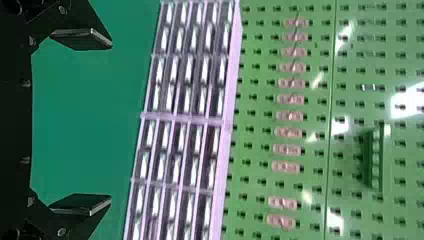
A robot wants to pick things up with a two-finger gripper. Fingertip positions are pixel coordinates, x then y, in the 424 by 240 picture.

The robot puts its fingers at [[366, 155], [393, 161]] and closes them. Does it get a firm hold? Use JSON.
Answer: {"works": true}

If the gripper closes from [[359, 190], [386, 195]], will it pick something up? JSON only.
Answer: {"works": false, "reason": "off_balance"}

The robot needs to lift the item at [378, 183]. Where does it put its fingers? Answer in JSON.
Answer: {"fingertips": [[365, 159], [393, 164]]}

